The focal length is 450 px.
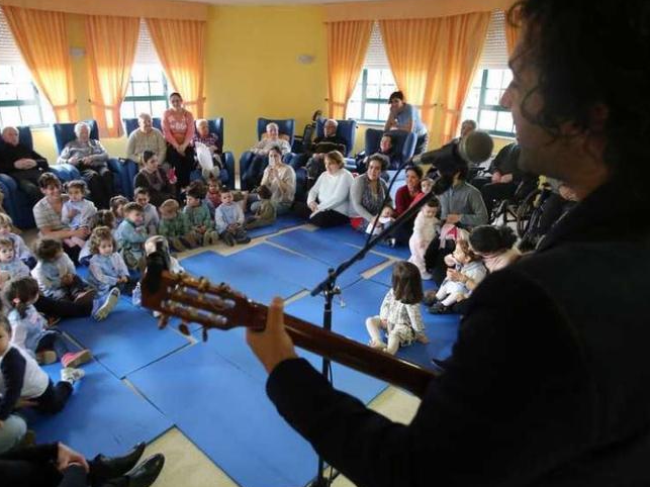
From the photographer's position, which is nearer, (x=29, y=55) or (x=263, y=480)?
(x=263, y=480)

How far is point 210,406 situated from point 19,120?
251 inches

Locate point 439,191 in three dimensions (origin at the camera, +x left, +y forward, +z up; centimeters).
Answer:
(-34, 139, 16)

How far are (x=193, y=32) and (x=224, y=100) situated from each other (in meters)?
1.29

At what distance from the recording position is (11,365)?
7.03 ft

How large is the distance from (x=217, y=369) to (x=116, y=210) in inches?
104

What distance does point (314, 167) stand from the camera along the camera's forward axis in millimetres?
6393

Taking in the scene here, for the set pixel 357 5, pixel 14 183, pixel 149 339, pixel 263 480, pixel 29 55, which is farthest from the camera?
pixel 357 5

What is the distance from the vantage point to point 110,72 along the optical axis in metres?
7.16

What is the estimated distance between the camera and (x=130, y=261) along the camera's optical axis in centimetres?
420

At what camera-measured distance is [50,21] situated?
20.8 ft

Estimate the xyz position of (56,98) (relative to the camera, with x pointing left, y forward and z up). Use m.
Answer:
(4.10, 6.70, 2.21)

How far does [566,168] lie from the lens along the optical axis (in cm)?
67

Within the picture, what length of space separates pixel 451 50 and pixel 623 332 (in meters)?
7.88

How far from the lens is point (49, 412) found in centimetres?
245

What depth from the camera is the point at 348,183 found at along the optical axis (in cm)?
549

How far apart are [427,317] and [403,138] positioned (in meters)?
3.89

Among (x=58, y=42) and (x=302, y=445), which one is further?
(x=58, y=42)

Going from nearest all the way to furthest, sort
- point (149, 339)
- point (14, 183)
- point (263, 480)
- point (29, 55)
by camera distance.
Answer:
point (263, 480)
point (149, 339)
point (14, 183)
point (29, 55)

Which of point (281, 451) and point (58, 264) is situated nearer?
point (281, 451)

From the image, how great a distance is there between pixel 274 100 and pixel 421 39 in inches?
114

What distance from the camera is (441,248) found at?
4.45 meters

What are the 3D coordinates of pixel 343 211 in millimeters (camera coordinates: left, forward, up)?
(-217, 5542, 389)
